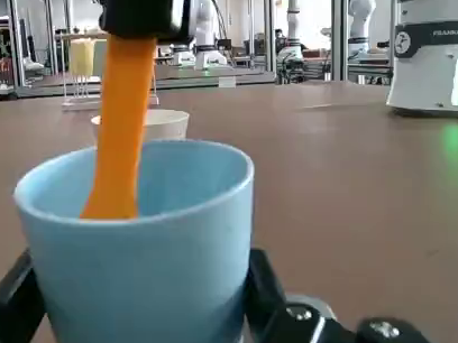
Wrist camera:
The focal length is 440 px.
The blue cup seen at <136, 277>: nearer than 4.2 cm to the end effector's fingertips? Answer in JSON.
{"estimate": false}

